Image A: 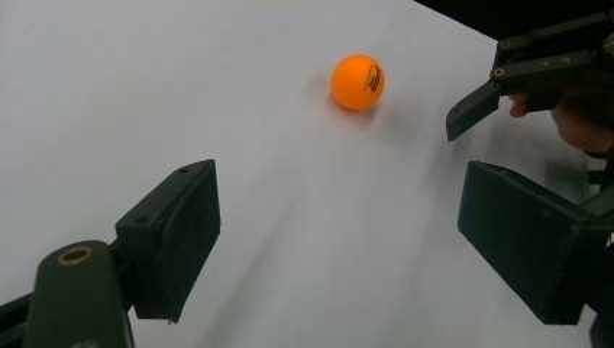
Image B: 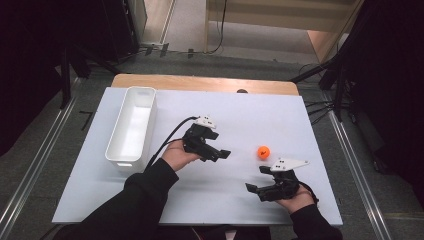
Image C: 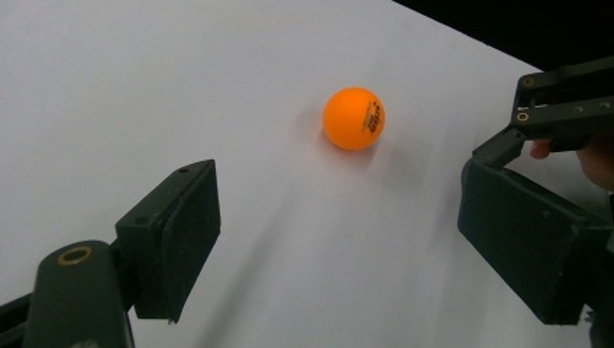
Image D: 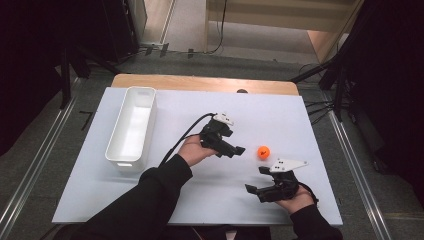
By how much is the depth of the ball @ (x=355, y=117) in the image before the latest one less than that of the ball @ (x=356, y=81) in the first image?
3.0 cm
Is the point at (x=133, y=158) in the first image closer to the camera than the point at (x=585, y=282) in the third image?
no
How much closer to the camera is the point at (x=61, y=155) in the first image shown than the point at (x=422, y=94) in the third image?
8.7 cm
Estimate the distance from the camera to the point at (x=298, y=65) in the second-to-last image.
24.8 cm
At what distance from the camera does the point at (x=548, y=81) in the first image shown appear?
18.1 cm
